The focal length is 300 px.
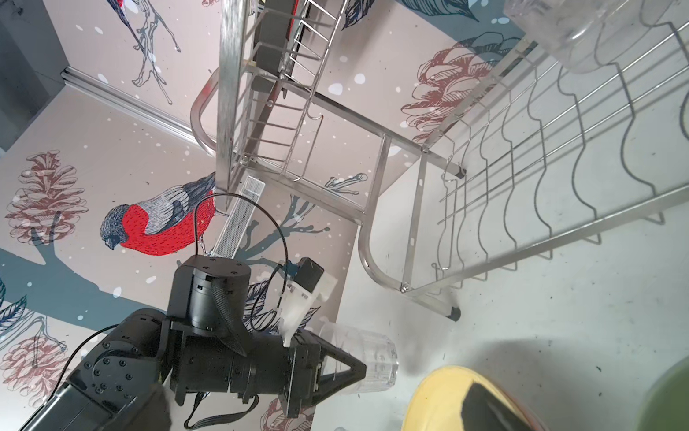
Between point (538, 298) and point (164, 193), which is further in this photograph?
point (164, 193)

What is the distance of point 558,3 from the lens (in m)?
0.28

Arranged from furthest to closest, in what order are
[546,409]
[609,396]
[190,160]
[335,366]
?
[190,160] → [335,366] → [546,409] → [609,396]

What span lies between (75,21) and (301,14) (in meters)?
0.67

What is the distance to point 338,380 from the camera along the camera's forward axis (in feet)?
1.09

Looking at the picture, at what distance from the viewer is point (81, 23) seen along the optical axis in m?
0.67

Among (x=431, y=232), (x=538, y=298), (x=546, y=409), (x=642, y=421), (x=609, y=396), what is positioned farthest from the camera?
(x=431, y=232)

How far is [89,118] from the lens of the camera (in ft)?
2.57

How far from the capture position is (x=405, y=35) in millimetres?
559

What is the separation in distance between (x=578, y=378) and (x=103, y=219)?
94.1cm

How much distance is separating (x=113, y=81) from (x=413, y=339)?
3.211 feet

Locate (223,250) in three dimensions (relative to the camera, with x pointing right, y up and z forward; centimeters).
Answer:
(-32.5, -8.9, 76.1)

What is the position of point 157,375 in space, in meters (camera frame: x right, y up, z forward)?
(-0.170, -0.136, 0.248)

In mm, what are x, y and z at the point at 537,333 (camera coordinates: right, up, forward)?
(181, -106, 296)

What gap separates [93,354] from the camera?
0.792 feet

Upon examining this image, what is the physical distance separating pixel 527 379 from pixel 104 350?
38.8 cm

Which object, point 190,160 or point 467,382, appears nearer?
point 467,382

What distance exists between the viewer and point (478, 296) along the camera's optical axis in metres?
0.38

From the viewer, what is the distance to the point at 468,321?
379 millimetres

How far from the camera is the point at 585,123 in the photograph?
343 mm

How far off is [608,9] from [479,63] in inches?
11.78

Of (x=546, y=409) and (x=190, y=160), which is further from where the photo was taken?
(x=190, y=160)

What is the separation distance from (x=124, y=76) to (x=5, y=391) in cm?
73.8
